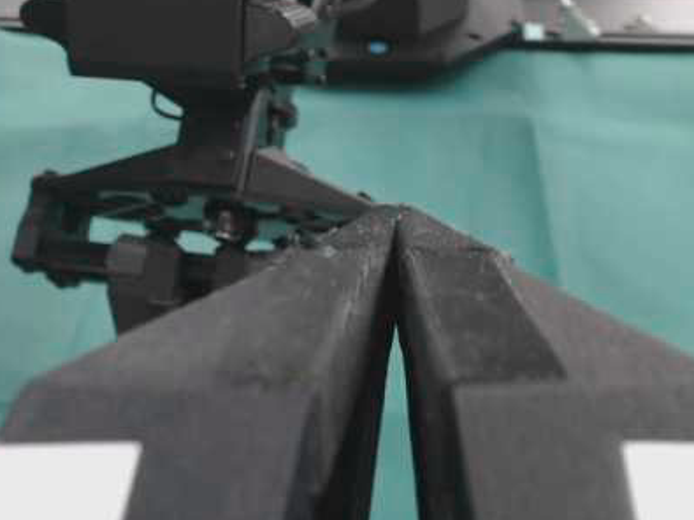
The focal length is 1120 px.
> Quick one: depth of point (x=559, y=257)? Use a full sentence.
By my estimate, point (x=559, y=257) is 21.1 inches from the camera.
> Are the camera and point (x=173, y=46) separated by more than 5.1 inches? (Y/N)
Y.
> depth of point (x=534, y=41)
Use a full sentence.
The camera is separated from point (x=534, y=41) by 26.8 inches.
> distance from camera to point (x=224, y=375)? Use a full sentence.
The camera's distance to point (x=224, y=375) comes out to 2.5 inches.
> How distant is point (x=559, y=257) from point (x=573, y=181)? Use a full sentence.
The distance from point (x=573, y=181) to point (x=559, y=257) is 2.5 inches.
